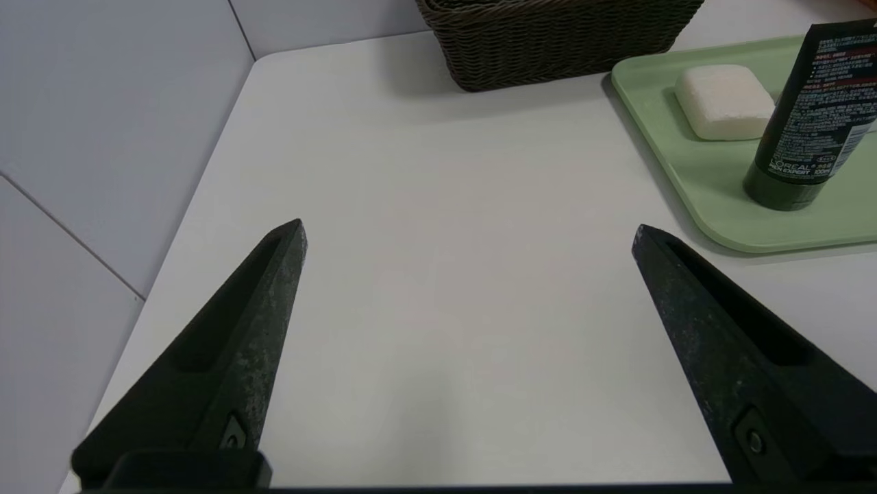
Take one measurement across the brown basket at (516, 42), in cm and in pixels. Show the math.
Actual size: about 24.3 cm
Opposite edges: (441, 45), (671, 45)
Apparent size = 671 - 441 = 230 px
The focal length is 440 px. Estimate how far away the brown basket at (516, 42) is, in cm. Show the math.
Distance from the camera = focal length * actual size / apparent size = 440 * 24.3 / 230 = 46.5 cm
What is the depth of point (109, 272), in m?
0.316
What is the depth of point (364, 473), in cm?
24.3
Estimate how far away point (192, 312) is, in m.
0.333
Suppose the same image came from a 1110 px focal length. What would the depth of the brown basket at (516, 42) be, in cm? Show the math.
Distance from the camera = focal length * actual size / apparent size = 1110 * 24.3 / 230 = 117.3 cm
